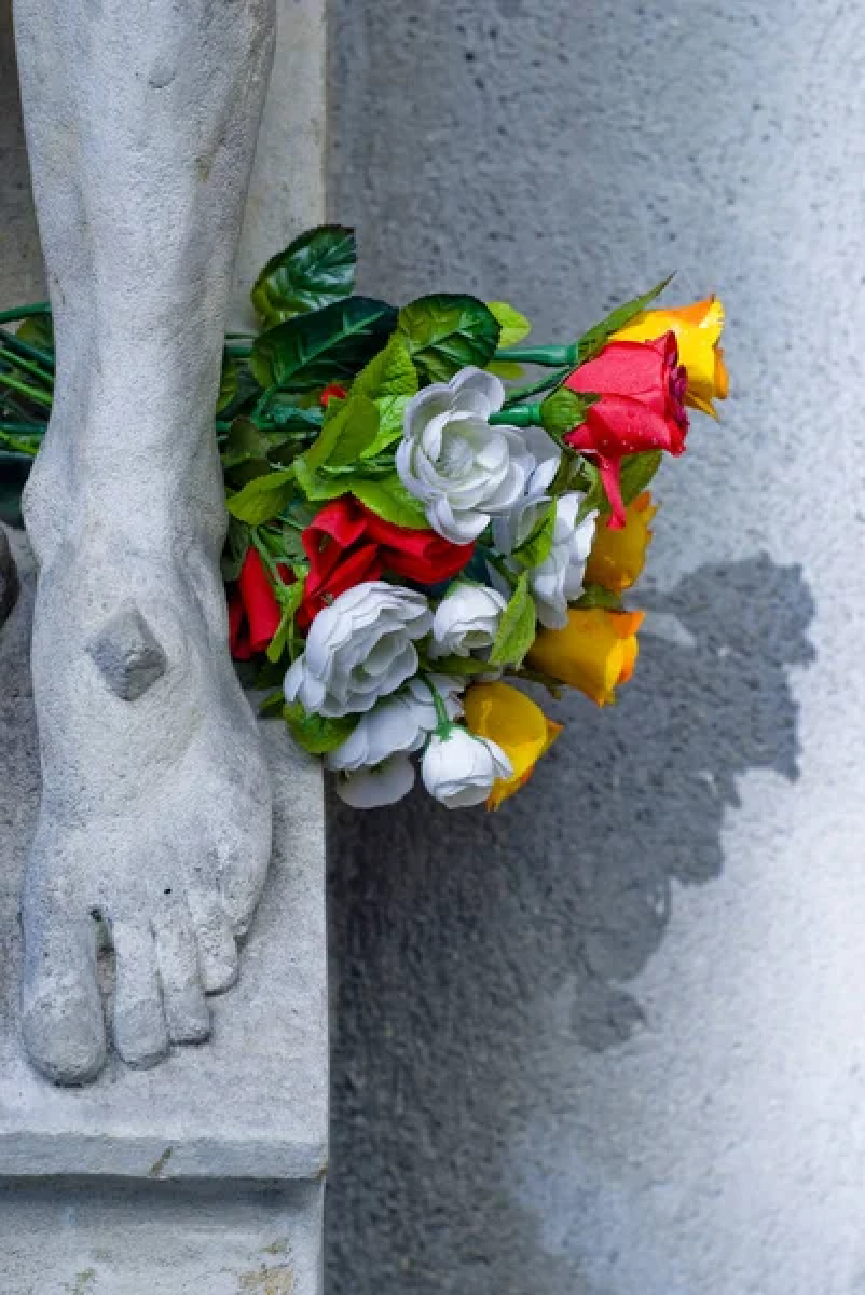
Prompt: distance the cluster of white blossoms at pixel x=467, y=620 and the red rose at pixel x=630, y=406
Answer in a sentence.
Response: They're about 12 centimetres apart.

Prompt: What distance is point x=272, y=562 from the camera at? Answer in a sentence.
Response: Point x=272, y=562 sits about 146 centimetres away.

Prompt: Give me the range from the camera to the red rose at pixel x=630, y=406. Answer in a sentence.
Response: The red rose at pixel x=630, y=406 sits about 140 centimetres away.

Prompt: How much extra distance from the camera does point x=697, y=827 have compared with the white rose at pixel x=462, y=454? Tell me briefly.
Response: Estimated 39 centimetres.

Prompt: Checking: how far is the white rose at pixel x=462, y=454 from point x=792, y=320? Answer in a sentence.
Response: I get 46 centimetres.

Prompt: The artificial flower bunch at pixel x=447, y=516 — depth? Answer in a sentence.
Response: It's 138 centimetres away.

